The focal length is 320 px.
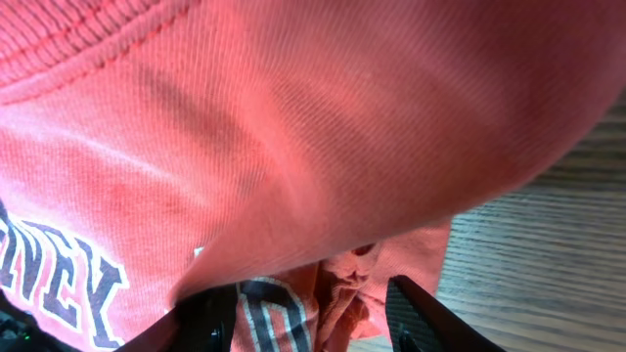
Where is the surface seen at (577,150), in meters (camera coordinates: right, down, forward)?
(0.070, -0.006, 0.082)

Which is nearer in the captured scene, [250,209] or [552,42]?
[552,42]

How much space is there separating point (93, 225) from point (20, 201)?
2.7 centimetres

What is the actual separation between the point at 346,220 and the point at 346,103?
31 mm

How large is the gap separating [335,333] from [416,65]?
0.103 meters

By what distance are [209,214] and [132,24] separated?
0.055m

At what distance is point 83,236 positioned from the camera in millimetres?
106

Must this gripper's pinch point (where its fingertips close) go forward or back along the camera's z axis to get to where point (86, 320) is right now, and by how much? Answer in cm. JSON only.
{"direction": "forward", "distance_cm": 2.4}

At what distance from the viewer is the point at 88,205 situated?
0.325ft

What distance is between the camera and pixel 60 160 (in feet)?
0.317

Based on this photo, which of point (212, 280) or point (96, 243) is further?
point (96, 243)

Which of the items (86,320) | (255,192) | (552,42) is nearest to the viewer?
(552,42)

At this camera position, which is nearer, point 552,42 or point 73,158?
point 552,42

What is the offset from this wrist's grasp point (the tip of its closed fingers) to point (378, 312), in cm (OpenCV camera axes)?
(2.7, 1.9, 2.9)

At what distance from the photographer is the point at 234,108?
8.6 cm

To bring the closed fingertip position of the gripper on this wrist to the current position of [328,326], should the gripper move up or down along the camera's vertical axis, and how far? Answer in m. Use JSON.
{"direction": "down", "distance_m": 0.022}

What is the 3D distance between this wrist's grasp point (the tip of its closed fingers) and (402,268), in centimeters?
4.1

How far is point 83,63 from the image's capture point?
0.269 ft

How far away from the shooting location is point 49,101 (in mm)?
88

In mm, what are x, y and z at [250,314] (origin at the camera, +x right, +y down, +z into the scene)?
(-19, 44, 99)

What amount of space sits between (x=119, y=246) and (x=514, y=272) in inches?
5.25

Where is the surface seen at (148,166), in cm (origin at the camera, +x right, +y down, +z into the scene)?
(-4.8, -0.2, 9.4)

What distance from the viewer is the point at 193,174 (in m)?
0.093

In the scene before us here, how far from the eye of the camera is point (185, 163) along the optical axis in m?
0.091

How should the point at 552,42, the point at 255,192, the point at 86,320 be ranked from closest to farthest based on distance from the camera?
1. the point at 552,42
2. the point at 255,192
3. the point at 86,320

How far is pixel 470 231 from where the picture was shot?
0.107 m

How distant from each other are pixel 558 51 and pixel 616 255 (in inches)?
2.59
